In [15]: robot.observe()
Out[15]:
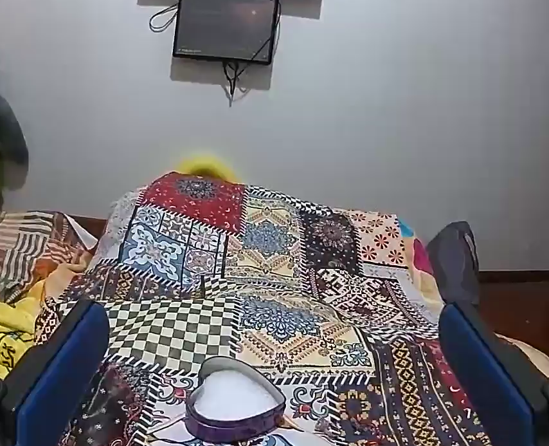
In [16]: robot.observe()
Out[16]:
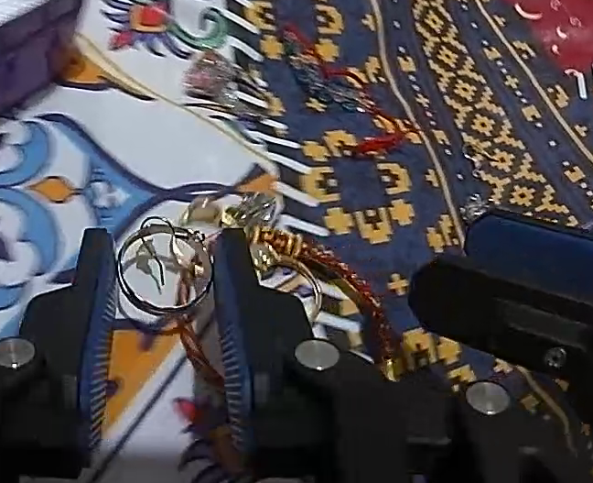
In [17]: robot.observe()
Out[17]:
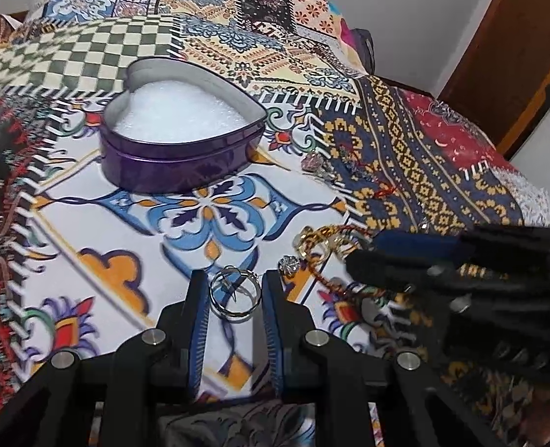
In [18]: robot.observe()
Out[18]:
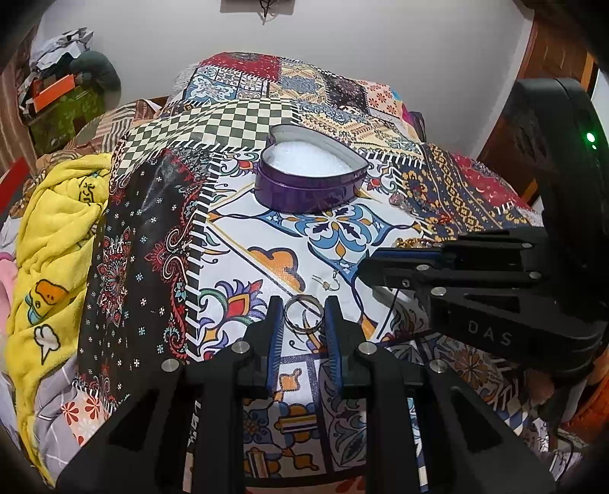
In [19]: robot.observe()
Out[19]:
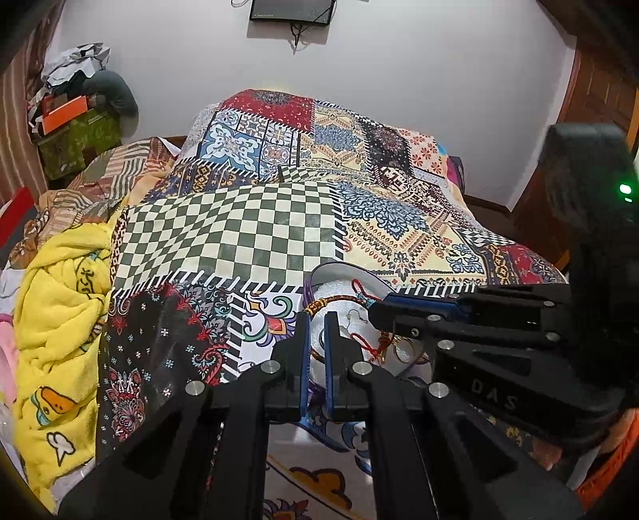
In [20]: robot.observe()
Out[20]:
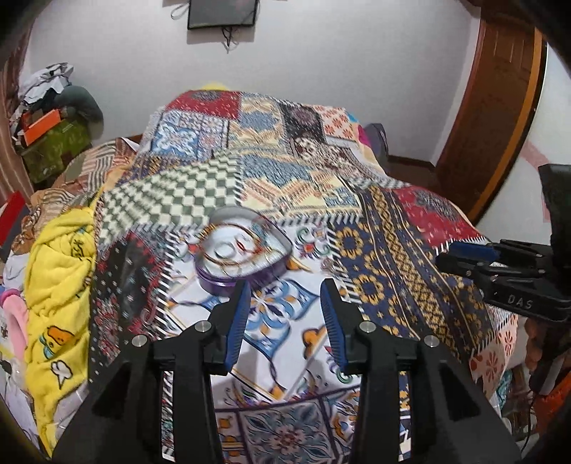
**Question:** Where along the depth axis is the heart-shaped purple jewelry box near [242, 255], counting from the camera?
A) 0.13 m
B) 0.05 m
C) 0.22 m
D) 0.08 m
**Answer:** C) 0.22 m

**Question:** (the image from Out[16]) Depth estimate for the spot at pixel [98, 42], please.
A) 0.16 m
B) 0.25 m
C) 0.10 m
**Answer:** A) 0.16 m

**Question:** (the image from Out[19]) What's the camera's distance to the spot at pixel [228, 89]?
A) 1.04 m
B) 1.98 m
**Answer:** A) 1.04 m

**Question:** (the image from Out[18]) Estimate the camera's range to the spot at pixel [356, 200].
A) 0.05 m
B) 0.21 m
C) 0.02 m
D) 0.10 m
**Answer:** B) 0.21 m

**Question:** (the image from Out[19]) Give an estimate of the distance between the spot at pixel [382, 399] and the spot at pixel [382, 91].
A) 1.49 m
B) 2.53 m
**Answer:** A) 1.49 m

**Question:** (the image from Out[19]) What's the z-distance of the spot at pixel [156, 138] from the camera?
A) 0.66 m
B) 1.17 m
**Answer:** A) 0.66 m

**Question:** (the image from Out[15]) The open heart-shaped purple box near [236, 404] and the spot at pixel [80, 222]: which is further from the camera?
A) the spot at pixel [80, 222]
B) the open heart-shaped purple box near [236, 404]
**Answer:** A) the spot at pixel [80, 222]

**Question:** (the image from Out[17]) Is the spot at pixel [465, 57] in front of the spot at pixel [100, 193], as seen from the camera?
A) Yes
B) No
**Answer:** B) No

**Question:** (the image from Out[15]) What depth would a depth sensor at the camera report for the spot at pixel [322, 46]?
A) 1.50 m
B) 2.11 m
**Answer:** A) 1.50 m

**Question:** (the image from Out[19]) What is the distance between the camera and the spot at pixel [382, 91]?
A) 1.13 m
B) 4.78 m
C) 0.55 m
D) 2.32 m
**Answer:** A) 1.13 m

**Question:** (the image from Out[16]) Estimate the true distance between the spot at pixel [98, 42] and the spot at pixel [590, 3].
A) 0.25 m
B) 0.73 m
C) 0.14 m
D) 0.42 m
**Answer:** A) 0.25 m

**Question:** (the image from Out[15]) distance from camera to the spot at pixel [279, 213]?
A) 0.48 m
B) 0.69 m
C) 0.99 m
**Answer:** C) 0.99 m

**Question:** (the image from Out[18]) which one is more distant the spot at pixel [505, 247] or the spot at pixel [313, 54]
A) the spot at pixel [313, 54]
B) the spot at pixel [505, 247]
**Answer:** A) the spot at pixel [313, 54]

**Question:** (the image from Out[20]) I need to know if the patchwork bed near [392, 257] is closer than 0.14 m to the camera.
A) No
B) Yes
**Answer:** A) No

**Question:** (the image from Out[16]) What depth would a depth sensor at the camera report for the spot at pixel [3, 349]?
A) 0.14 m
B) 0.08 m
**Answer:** B) 0.08 m

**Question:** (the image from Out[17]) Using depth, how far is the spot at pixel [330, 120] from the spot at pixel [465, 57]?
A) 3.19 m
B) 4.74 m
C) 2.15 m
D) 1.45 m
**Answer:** C) 2.15 m

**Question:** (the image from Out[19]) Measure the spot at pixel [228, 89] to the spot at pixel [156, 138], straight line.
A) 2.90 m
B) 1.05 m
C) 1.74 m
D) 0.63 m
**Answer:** D) 0.63 m

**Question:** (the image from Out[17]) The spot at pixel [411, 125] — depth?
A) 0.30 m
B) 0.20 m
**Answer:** A) 0.30 m

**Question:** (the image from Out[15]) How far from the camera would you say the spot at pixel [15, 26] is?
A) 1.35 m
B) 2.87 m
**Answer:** A) 1.35 m

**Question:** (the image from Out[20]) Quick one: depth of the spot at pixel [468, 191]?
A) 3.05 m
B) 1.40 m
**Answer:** B) 1.40 m

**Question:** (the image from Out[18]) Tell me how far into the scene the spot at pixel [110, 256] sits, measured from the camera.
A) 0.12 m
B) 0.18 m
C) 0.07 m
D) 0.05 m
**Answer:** B) 0.18 m

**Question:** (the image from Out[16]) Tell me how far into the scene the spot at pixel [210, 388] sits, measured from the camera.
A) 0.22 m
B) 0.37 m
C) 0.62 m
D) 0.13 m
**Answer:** D) 0.13 m

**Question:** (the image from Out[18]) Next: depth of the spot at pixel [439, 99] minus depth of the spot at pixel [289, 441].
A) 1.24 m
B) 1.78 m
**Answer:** A) 1.24 m

